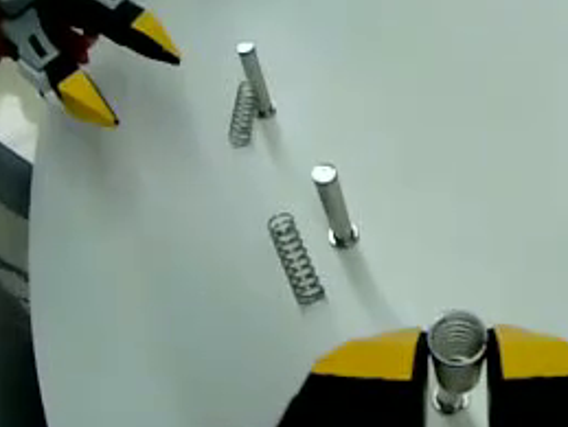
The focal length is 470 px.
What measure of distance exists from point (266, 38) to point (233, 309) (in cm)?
24.5

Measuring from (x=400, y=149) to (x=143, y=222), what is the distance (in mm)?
176

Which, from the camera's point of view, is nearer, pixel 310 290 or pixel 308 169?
pixel 310 290

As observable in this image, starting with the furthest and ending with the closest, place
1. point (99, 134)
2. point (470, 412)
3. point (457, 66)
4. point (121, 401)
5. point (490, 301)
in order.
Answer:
point (99, 134), point (457, 66), point (121, 401), point (490, 301), point (470, 412)

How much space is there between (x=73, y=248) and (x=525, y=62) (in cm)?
36.1

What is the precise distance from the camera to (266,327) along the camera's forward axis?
0.241 metres

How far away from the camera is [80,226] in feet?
1.030

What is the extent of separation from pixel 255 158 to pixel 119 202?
10.5 centimetres

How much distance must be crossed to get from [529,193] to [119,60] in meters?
0.388

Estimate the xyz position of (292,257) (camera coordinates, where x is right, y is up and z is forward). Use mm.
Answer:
(4, -24, 258)

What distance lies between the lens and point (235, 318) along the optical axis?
248 mm

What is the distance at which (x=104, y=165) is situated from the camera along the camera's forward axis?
0.343 m

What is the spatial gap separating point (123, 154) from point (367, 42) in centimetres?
21.6

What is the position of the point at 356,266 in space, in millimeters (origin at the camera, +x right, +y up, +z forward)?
(38, -28, 247)

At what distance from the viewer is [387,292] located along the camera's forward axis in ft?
0.765

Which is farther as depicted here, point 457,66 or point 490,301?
point 457,66

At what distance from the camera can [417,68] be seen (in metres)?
0.322

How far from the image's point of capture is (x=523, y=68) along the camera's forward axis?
29.7 centimetres

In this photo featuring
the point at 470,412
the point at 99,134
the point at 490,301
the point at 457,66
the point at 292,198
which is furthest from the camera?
the point at 99,134

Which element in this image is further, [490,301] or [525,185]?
[525,185]

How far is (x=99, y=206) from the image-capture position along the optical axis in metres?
0.320

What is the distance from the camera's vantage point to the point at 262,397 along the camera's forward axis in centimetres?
22.0

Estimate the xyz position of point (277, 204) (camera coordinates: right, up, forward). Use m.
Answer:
(-0.004, 0.005, 0.283)
